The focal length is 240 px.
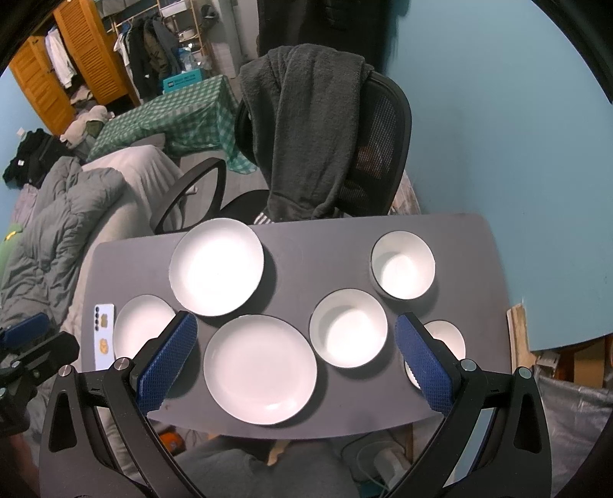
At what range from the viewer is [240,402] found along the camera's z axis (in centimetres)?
29.3

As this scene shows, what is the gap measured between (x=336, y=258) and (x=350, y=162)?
8.59 inches

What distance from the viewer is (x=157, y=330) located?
13.58 inches

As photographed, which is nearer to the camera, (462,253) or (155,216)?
(462,253)

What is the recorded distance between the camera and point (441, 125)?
498 mm

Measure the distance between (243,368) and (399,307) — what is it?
263 mm

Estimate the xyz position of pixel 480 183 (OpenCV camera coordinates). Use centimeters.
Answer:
(41.8, -14.7, 40.1)

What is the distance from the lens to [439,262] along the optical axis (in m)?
0.370

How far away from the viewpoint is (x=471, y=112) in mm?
362

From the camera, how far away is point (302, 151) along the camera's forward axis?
0.503 meters

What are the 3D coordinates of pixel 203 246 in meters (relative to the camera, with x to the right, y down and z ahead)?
(-0.161, -0.003, 0.388)

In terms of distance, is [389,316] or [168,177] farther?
[168,177]

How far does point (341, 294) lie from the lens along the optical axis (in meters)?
0.322

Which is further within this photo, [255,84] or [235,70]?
[235,70]

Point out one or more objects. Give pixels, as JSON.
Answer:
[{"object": "blue wall", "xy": [517, 153]}]

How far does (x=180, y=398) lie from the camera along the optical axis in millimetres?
299

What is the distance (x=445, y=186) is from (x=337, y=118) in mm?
380

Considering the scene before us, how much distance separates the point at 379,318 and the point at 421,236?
0.614ft
